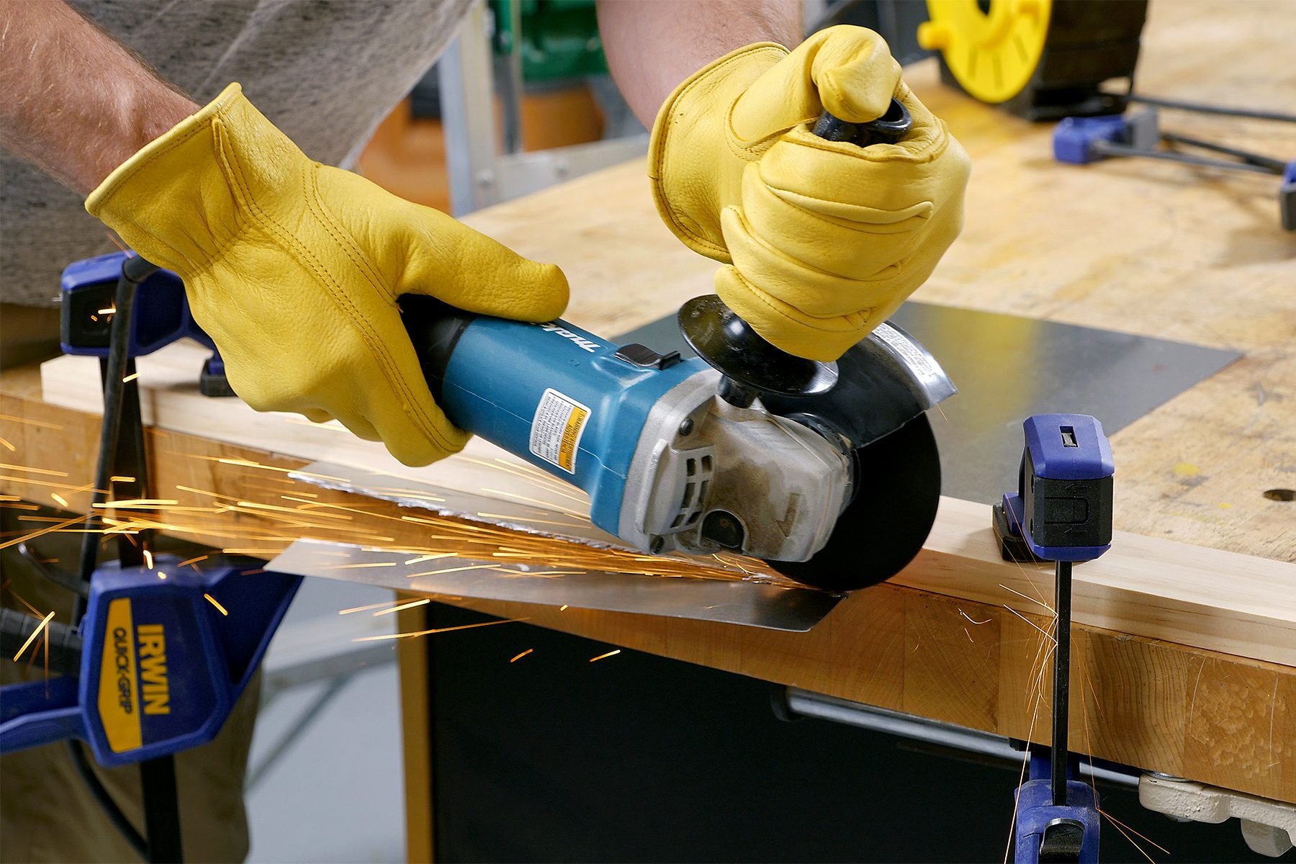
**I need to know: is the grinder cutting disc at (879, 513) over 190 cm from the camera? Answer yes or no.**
no

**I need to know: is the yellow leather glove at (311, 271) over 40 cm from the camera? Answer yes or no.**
yes

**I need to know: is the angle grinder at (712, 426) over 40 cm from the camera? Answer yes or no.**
yes

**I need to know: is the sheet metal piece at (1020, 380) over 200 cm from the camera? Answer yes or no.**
no

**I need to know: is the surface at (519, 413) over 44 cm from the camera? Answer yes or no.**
yes

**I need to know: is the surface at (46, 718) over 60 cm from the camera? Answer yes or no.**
yes

